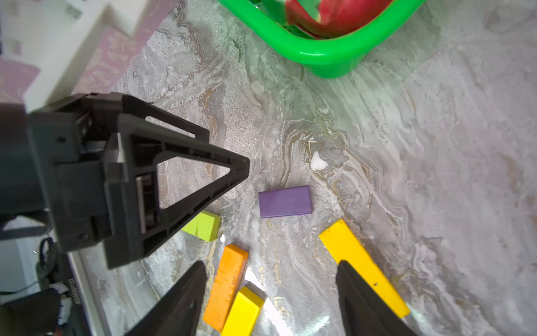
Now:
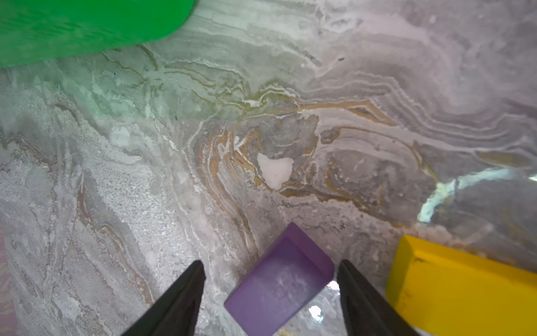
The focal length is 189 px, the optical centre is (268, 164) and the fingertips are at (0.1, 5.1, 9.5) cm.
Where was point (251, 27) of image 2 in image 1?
[351, 106]
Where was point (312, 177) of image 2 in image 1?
[330, 177]
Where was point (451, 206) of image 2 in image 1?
[366, 222]
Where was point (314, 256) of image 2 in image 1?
[310, 202]
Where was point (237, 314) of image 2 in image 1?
[260, 201]
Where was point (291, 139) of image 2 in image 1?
[333, 157]
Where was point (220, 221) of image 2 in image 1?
[277, 162]
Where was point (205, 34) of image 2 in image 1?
[332, 89]
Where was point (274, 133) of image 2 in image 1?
[329, 149]
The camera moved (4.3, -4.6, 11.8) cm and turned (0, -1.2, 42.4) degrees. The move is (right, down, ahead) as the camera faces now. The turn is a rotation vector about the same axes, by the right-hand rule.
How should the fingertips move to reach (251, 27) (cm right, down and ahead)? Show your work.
Match in image 1: (351, 106)
Lens distortion: small, but non-square pixels can throw off triangulation
Depth by eye ≈ 10.1 cm
Right of the camera ≈ -0.9 cm
Down from the camera ≈ -6.8 cm
From the fingertips = (right, down, depth) − fingertips = (-0.9, -6.8, 10.1) − (0.1, 5.1, 9.5) = (-1.0, -11.9, 0.6) cm
If I closed now, would that point be between the fingertips? no
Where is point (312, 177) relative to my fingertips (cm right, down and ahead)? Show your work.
Match in image 1: (330, 177)
Lens distortion: small
With the camera's turn undone = (330, 177) rotated by (0, 1.2, -42.4) degrees = (327, 130)
Shift in y = 130 − 177 = -47 px
Pixels from centre = 130 − 164 = -34 px
Depth = (focal length × move down − pixels from centre × move ahead) / shift = (189 × (-4.6) − (-34) × 11.8) / (-47) = (-869.4 − (-401.2)) / (-47) = -468.2 / (-47) = 10.0 cm
Right of the camera = (x − centre x) × depth / focal length = (312 − 268) × 10.0 / 189 = 2.3 cm
Down from the camera = (y − centre y) × depth / focal length = (177 − 164) × 10.0 / 189 = 0.7 cm
From the fingertips = (right, down, depth) − fingertips = (2.3, 0.7, 10.0) − (0.1, 5.1, 9.5) = (2.2, -4.4, 0.5) cm
If I closed now, would that point be between the fingertips? no
